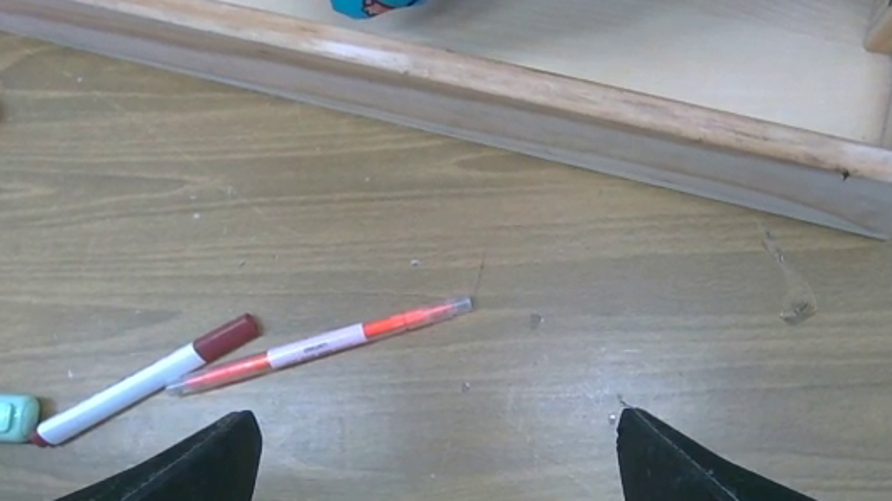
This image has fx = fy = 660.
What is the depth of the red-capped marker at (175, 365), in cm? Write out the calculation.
Actual span: about 12.4 cm
Edge pixels: (32, 443), (256, 322)
Apparent span = sqrt((256 - 32)^2 + (443 - 322)^2) = 255 px
Distance = focal length * actual span / apparent span = 660 * 12.4 / 255 = 32.1 cm
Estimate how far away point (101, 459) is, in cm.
32.6
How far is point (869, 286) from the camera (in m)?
0.32
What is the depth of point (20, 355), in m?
0.34
